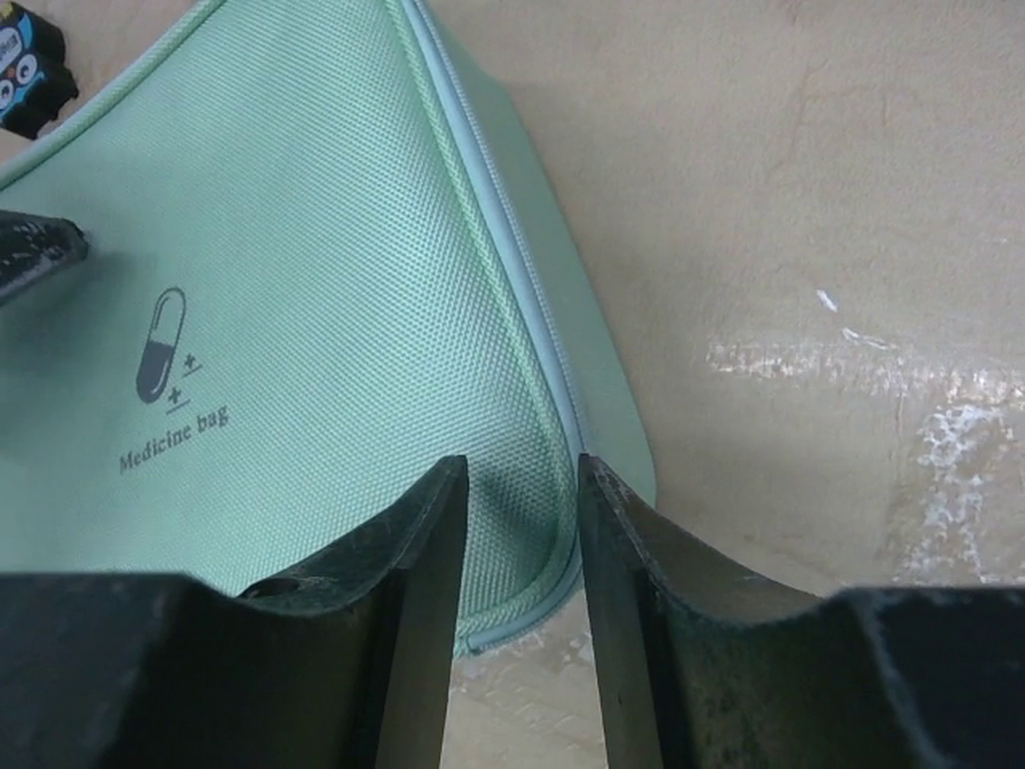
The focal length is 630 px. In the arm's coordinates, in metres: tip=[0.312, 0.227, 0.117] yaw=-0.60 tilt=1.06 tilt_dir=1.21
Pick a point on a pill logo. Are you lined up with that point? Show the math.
Pill logo: at (168, 311)
Where the gripper would land if it went straight down: (526, 470)
Gap right in the picture ≈ -0.126 m
Gap up in the picture ≈ 0.052 m
Picture right, in the arm's axes = (cos(yaw), sin(yaw)) = (cos(-0.60), sin(-0.60)) = (0.825, -0.565)
Picture up, in the arm's axes = (-sin(yaw), cos(yaw)) = (0.565, 0.825)
Move = gap right × picture right + gap up × picture up = -0.126 × (0.825, -0.565) + 0.052 × (0.565, 0.825) = (-0.075, 0.114) m
New position = tip + move = (0.312, 0.227) + (-0.075, 0.114) = (0.237, 0.341) m
Distance to move = √((-0.075)² + 0.114²) = 0.136 m
Lined up (within 0.02 m)? 0.136 ≥ 0.02, so no
